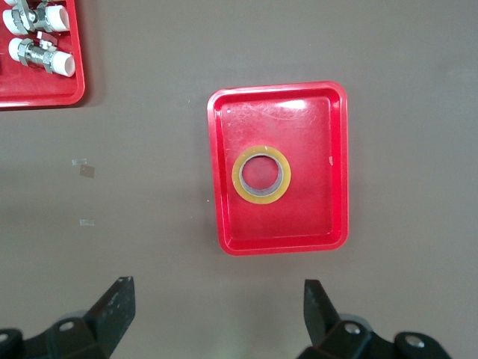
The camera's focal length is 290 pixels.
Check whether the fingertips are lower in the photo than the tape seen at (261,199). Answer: yes
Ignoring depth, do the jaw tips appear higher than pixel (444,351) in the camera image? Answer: yes
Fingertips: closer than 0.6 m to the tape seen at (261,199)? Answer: yes
